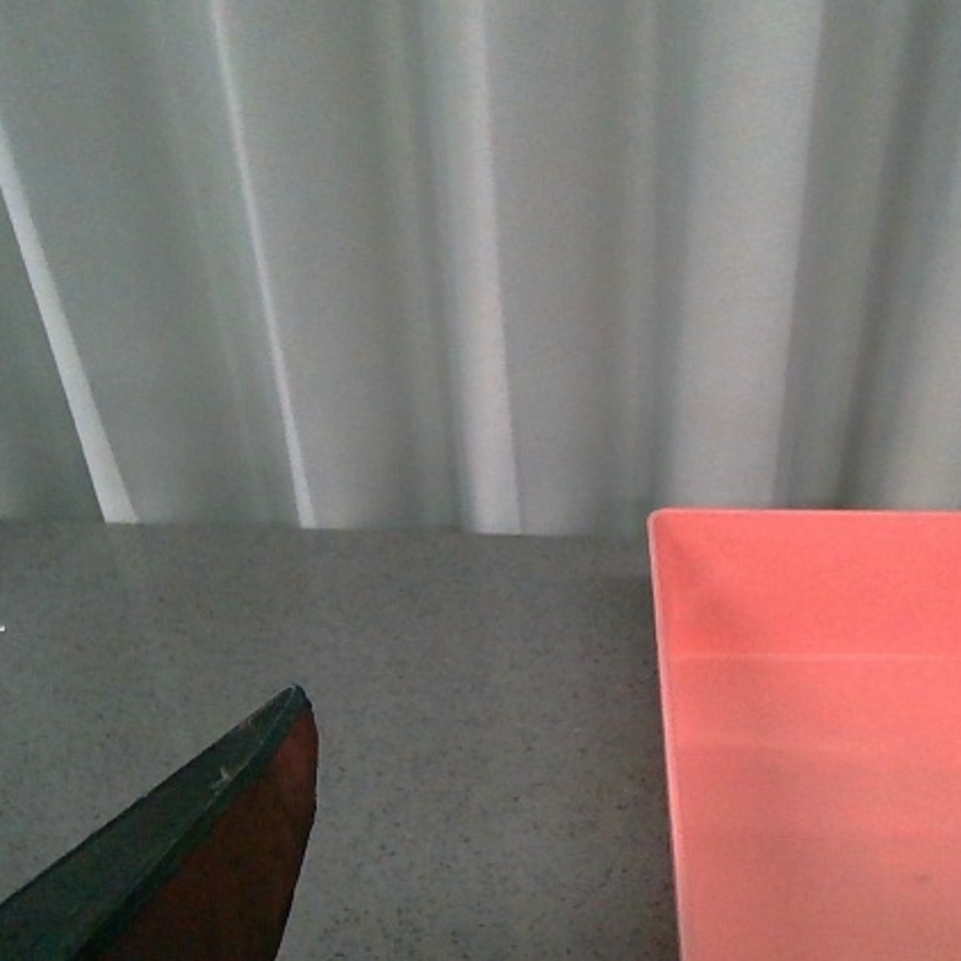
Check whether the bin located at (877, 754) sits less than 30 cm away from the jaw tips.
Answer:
Nope.
